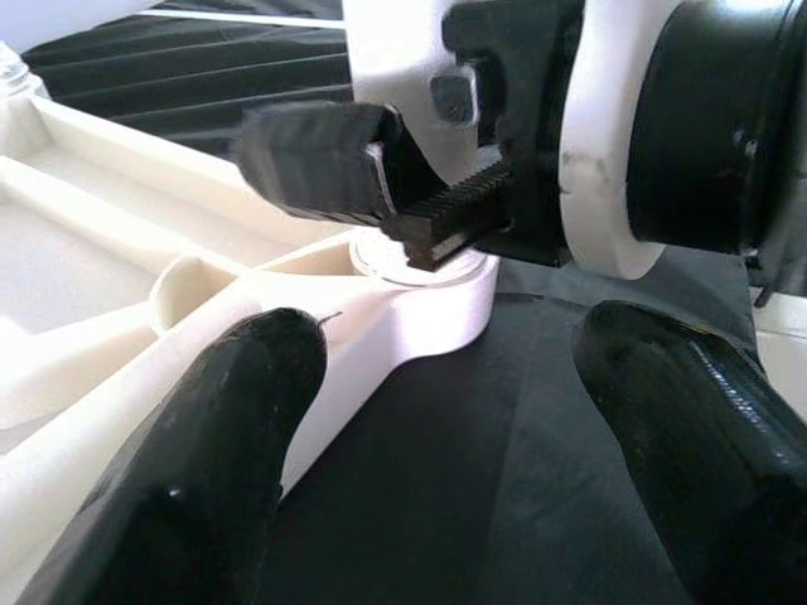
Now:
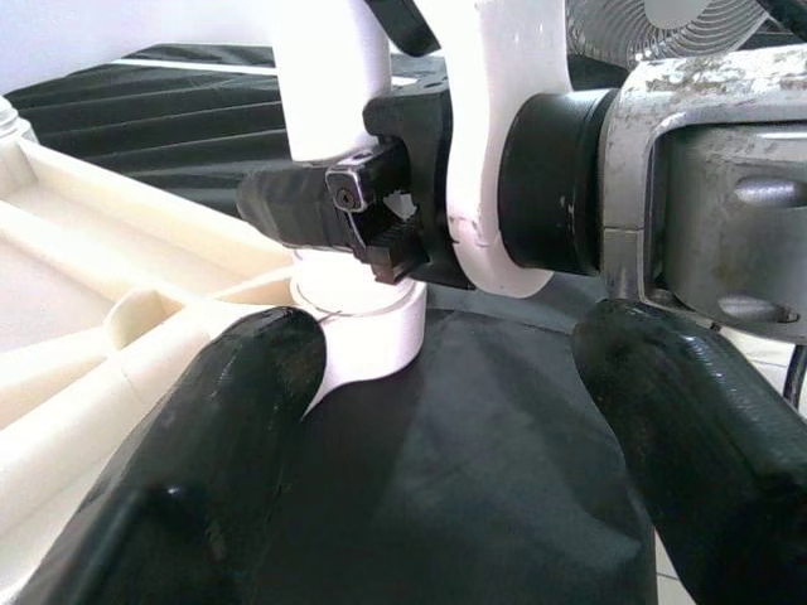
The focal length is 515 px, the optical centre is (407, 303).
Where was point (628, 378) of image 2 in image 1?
on the gripper
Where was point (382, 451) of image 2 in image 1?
[458, 466]
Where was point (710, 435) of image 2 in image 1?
on the gripper
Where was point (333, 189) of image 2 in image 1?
moved
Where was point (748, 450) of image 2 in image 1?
on the gripper
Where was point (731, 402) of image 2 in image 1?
on the gripper
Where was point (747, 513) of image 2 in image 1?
on the gripper
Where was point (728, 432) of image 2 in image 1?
on the gripper
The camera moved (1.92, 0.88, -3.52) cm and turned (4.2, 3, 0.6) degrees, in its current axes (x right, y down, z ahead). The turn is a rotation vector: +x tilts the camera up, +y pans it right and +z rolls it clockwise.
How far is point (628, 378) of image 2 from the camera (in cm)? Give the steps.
In image 1: it moves with the camera, so can't triangulate
Depth by eye ≈ 7.9 cm
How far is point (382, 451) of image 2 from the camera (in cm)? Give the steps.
In image 1: (458, 466)
Lens distortion: small
Corrected for the turn = (458, 466) rotated by (-4.2, -3, -0.6) degrees = (434, 507)
Shift in y = 507 - 451 = 56 px
Pixels from centre = 507 - 303 = 204 px
Depth = (focal length * move down - pixels from centre * move ahead) / shift = (515 * 0.88 - 204 * (-3.52)) / 56 = (453.2 - (-718.08)) / 56 = 1171.28 / 56 = 20.9 cm
